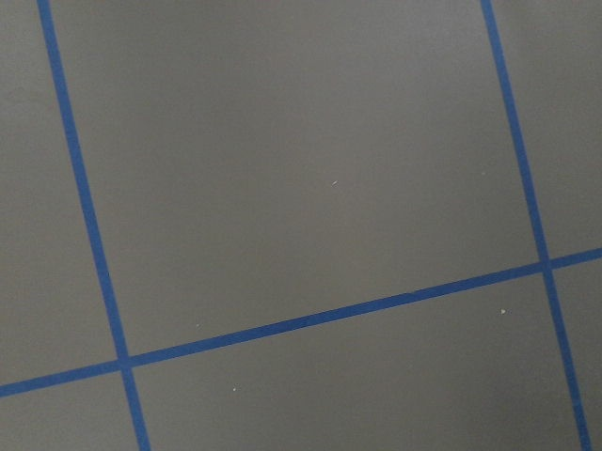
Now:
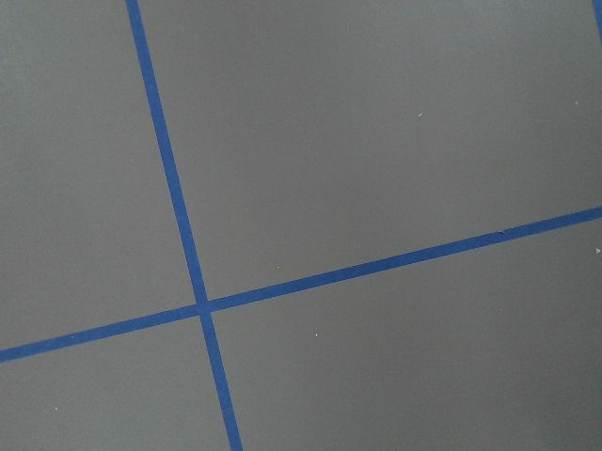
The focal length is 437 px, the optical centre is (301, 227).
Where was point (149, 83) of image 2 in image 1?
[74, 147]
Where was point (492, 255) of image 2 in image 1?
[403, 314]
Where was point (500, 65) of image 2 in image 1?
[413, 134]
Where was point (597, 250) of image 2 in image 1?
[502, 310]
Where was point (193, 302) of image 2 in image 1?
[114, 357]
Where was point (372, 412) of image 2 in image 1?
out of view
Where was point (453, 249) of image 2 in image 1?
[366, 309]
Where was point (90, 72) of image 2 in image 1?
[18, 136]
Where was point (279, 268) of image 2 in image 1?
[198, 326]
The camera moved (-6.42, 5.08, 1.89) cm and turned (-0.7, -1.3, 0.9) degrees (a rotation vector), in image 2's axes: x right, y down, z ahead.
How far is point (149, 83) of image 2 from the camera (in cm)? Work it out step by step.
Match in image 1: (74, 147)
Lens distortion: small
Without the rotation = (74, 147) rotated by (0.7, 1.3, -0.9) degrees = (85, 146)
Disparity in x = 85 - 149 = -64 px
Pixels from centre = 85 - 301 = -216 px
Depth = (focal length * move right - pixels from centre * move ahead) / disparity = (437 * (-6.42) - (-216) * 1.89) / (-64) = (-2805.54 - (-408.24)) / (-64) = -2397.3 / (-64) = 37.5 cm
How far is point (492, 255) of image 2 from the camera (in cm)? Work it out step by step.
Match in image 1: (403, 314)
Lens distortion: small
Without the rotation = (403, 314) rotated by (0.7, 1.3, -0.9) degrees = (415, 307)
Disparity in x = 415 - 492 = -77 px
Pixels from centre = 415 - 301 = 114 px
Depth = (focal length * move right - pixels from centre * move ahead) / disparity = (437 * (-6.42) - 114 * 1.89) / (-77) = (-2805.54 - 215.46) / (-77) = -3021 / (-77) = 39.2 cm
